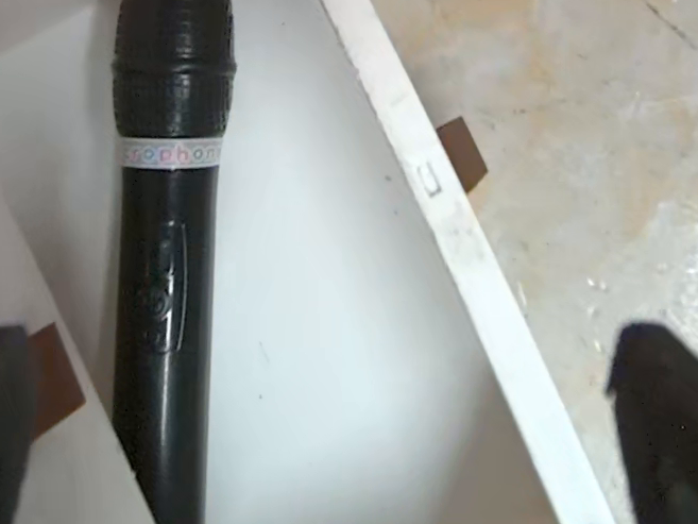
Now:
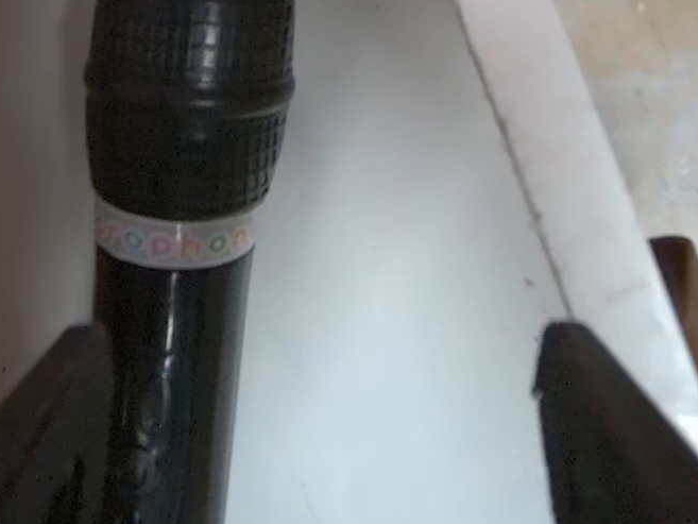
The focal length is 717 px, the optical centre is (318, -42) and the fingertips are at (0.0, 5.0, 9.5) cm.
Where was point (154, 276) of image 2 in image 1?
[160, 178]
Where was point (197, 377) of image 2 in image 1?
[189, 242]
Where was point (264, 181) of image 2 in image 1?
[223, 119]
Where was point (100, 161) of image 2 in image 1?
[125, 114]
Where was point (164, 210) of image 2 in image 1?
[166, 133]
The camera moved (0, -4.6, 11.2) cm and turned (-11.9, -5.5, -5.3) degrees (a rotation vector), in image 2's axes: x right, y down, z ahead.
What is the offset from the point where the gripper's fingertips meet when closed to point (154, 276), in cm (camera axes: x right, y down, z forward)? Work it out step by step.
In image 1: (160, 178)
Lens distortion: small
Corrected for the turn = (160, 178) rotated by (11.9, 5.5, 5.3) degrees = (224, 9)
Parallax in y = 9 - 276 = -267 px
Pixels from centre = 9 - (-42) = 51 px
Depth = (focal length * move down - pixels from centre * move ahead) / parallax = (717 * (-4.6) - 51 * 11.2) / (-267) = (-3298.2 - 571.2) / (-267) = -3869.4 / (-267) = 14.5 cm
Right of the camera ~ -3.3 cm
Down from the camera ~ 6.0 cm
Offset = (right, down, depth) - fingertips = (-3.3, 6.0, 14.5) - (0.0, 5.0, 9.5) = (-3.3, 1.0, 5.0) cm
Between the fingers? no
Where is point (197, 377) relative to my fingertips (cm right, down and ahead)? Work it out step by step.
In image 1: (189, 242)
Lens distortion: small
Corrected for the turn = (189, 242) rotated by (11.9, 5.5, 5.3) degrees = (247, 69)
Parallax in y = 69 - 377 = -308 px
Pixels from centre = 69 - (-42) = 111 px
Depth = (focal length * move down - pixels from centre * move ahead) / parallax = (717 * (-4.6) - 111 * 11.2) / (-308) = (-3298.2 - 1243.2) / (-308) = -4541.4 / (-308) = 14.7 cm
Right of the camera ~ -2.5 cm
Down from the camera ~ 8.1 cm
Offset = (right, down, depth) - fingertips = (-2.5, 8.1, 14.7) - (0.0, 5.0, 9.5) = (-2.5, 3.1, 5.2) cm
Between the fingers? no
